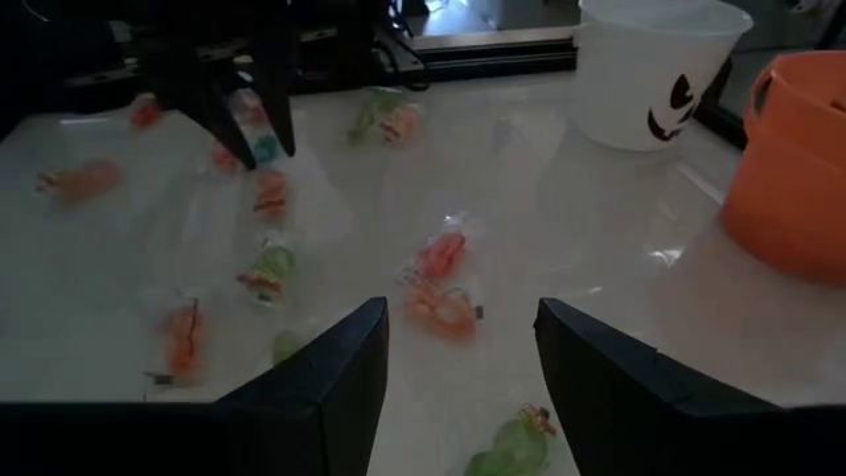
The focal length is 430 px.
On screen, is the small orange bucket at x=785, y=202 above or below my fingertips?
above
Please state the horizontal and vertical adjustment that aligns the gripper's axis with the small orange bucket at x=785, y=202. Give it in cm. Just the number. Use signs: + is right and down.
(22.7, 2.1)
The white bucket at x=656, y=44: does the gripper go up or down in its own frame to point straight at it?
up
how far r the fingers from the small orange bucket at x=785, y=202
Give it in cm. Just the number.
28.9
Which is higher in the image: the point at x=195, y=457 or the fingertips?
the fingertips
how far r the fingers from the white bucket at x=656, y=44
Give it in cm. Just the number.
34.9
